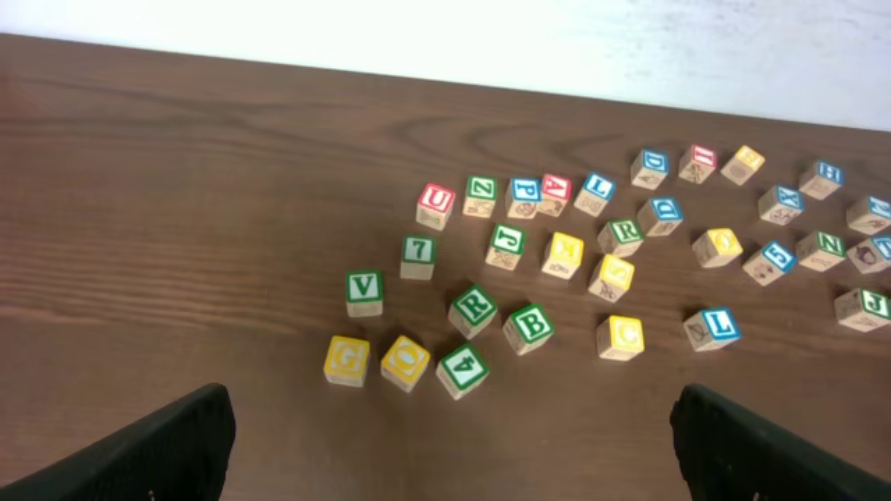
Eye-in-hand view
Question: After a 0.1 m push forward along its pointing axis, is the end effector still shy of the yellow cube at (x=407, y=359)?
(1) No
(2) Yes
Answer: (2)

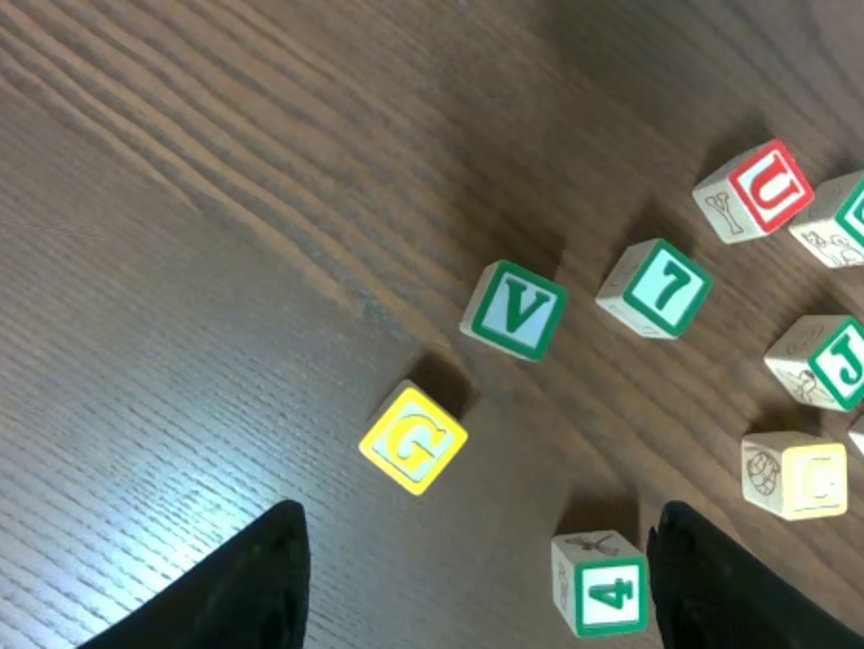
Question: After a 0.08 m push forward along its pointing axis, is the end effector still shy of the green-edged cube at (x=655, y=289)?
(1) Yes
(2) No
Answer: (1)

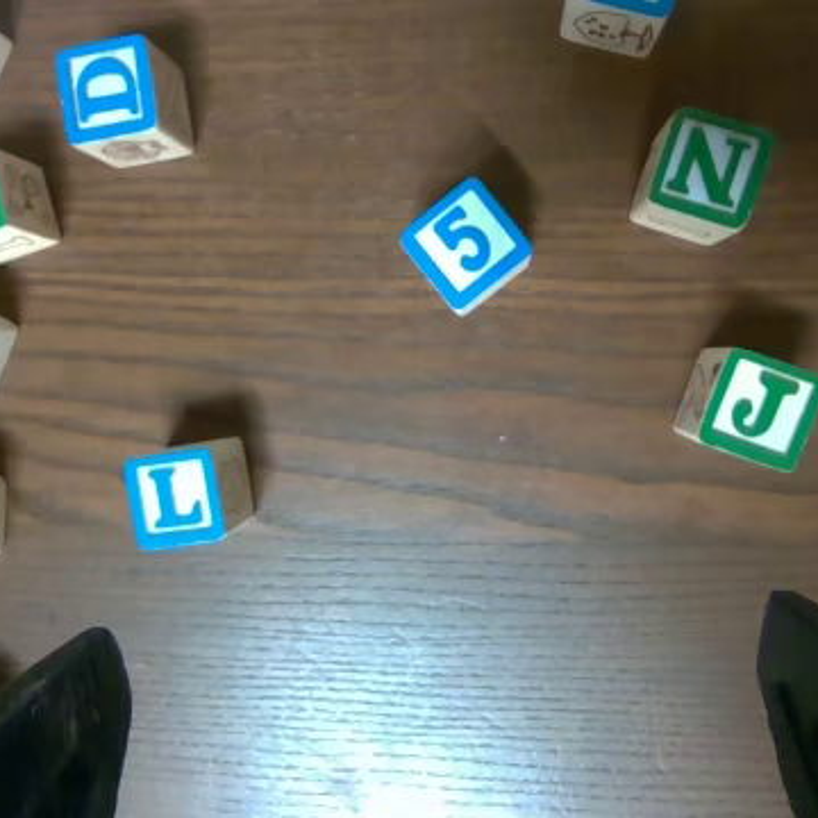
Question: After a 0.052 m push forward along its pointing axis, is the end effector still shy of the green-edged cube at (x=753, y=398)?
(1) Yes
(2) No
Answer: (1)

